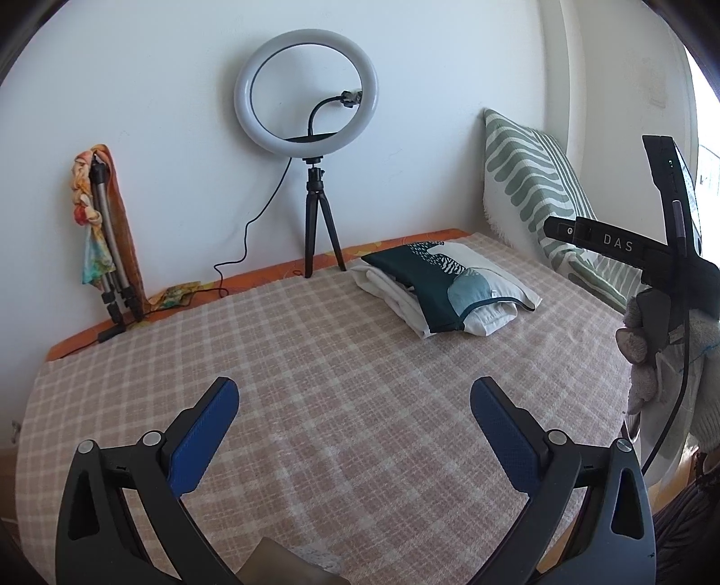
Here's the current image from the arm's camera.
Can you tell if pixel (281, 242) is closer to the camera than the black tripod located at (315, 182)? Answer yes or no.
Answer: No.
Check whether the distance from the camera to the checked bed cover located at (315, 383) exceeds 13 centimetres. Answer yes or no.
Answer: Yes.
